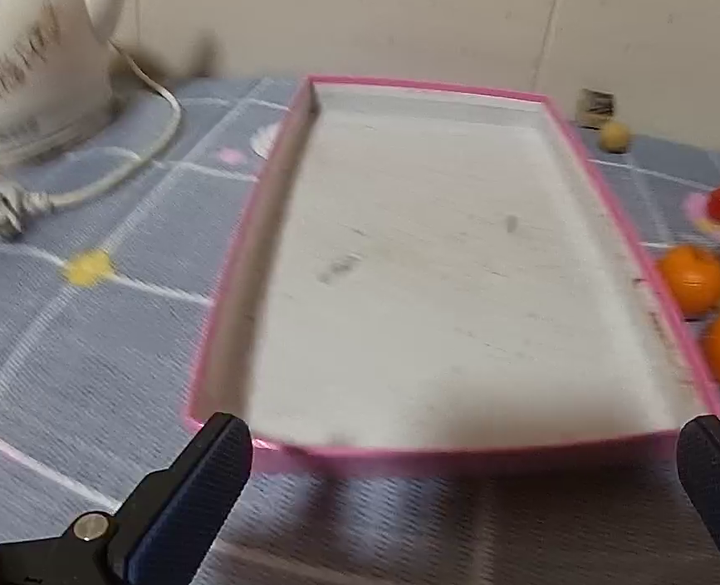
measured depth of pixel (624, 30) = 0.351 metres
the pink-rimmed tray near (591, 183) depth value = 0.278 metres
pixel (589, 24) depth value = 0.357 metres
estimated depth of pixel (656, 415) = 0.186 metres
